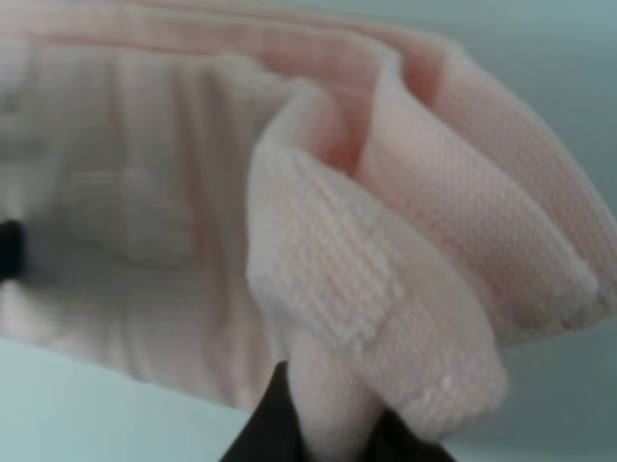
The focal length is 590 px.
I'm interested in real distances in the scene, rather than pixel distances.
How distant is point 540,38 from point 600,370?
93mm

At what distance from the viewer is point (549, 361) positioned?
172mm

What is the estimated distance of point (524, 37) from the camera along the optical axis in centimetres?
15.1

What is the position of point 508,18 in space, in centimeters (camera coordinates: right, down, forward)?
(5.0, -5.5, 15.1)

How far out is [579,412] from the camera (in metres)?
0.173

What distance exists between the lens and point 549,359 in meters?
0.172

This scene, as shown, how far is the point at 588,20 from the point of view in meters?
0.146

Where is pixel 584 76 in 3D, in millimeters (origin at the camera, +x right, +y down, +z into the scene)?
(69, -39, 149)

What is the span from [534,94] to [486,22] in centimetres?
2.2

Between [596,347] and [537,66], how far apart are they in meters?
0.080

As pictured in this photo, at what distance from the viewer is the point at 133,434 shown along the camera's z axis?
0.233m

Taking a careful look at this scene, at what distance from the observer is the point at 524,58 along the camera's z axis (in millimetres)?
152

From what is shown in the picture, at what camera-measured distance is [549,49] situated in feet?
0.492

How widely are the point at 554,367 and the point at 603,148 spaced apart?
0.064m

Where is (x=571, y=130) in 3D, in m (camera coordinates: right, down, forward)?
(0.067, -0.027, 0.153)

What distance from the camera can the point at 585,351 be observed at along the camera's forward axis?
0.553 feet
